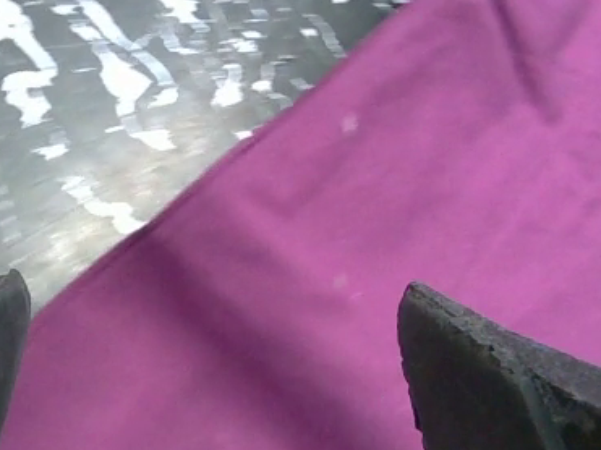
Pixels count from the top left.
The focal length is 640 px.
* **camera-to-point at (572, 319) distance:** 27 cm.
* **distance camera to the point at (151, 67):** 28 cm.
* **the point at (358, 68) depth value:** 24 cm.
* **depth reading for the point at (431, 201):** 25 cm.
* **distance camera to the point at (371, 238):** 23 cm.
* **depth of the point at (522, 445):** 9 cm.
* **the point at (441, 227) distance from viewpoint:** 25 cm.
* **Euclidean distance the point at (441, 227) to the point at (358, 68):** 7 cm.
